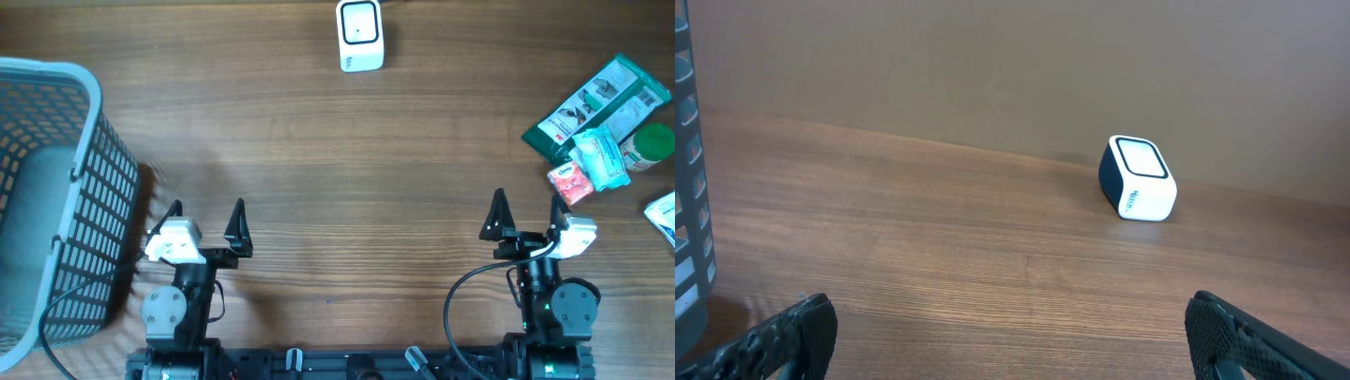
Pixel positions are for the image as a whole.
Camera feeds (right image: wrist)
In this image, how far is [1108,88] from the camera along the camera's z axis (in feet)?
1.89

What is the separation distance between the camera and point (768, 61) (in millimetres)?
520

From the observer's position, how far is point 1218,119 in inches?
24.34

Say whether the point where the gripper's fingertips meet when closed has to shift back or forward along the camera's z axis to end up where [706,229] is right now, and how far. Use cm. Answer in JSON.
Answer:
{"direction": "forward", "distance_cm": 11.7}

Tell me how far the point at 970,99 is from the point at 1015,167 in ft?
0.44

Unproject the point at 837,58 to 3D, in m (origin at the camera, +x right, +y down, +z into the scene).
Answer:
(-0.273, -0.204, 0.525)

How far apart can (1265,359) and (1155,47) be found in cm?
57.4

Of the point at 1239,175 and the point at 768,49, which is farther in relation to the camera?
the point at 1239,175

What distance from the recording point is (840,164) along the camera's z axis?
47.2cm

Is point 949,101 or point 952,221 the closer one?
point 952,221

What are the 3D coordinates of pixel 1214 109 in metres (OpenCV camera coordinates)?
(0.359, -0.145, 0.606)

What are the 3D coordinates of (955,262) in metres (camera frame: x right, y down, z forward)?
(-0.060, 0.074, 0.354)

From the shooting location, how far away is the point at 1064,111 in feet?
1.95

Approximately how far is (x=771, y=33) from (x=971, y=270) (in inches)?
18.47

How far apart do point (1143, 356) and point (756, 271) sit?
0.35 m

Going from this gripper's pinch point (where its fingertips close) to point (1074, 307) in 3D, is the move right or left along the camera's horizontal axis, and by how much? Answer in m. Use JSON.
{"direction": "right", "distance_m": 0.060}

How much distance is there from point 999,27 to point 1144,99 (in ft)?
0.90

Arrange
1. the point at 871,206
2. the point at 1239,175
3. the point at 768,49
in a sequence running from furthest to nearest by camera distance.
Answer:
the point at 1239,175 → the point at 768,49 → the point at 871,206

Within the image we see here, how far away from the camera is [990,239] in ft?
1.31

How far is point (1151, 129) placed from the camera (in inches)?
24.44

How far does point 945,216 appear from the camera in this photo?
0.42 m

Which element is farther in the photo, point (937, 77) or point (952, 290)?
point (937, 77)

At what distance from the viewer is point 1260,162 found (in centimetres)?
67.2

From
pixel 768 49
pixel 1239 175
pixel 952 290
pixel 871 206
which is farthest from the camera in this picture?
pixel 1239 175

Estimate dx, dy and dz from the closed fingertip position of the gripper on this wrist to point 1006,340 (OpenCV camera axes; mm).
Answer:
(-5, 92, 192)

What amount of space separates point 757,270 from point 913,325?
0.486 ft

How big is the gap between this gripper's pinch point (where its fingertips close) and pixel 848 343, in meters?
0.22
